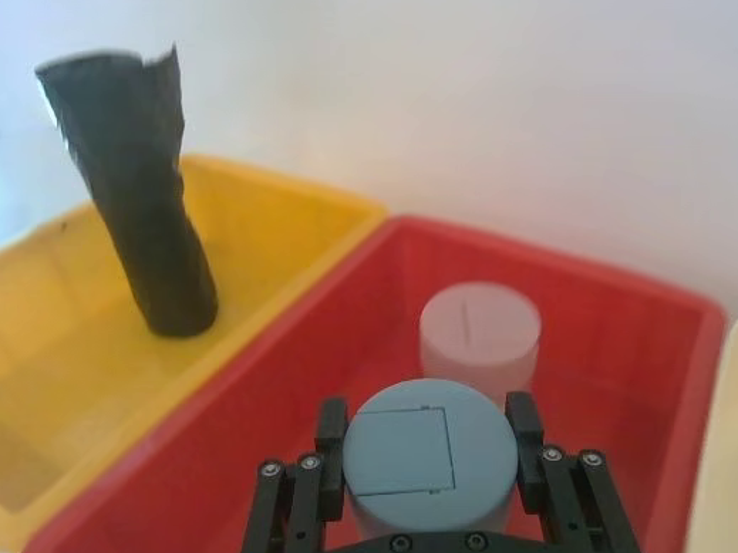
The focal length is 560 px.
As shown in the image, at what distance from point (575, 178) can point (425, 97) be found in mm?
114

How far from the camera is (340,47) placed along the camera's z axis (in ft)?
1.297

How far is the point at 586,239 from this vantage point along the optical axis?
0.365 meters

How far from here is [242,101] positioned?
47.2 centimetres

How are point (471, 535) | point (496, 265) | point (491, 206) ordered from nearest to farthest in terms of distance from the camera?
1. point (471, 535)
2. point (496, 265)
3. point (491, 206)

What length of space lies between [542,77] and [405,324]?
0.557ft

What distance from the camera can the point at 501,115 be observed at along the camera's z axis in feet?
1.172

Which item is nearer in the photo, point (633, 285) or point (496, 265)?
point (633, 285)

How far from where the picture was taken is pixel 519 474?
146 millimetres

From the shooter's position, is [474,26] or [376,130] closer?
[474,26]

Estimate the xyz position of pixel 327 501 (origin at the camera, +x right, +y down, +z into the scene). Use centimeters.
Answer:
(-1.0, 5.7, 14.2)

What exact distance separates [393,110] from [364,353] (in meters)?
0.181

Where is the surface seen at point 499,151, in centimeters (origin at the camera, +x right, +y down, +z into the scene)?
(8.8, -8.4, 37.1)

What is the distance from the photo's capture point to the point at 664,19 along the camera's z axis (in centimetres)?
27.2

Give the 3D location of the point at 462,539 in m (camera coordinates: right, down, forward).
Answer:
(0.019, 0.053, 0.111)

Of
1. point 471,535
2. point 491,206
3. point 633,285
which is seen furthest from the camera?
point 491,206

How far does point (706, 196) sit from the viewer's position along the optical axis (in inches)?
12.10

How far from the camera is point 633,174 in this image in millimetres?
327

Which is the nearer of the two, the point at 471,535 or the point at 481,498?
the point at 471,535

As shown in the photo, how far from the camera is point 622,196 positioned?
339mm

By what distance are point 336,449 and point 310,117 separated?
336mm

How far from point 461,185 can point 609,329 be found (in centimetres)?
15.8

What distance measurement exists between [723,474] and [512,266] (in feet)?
0.460
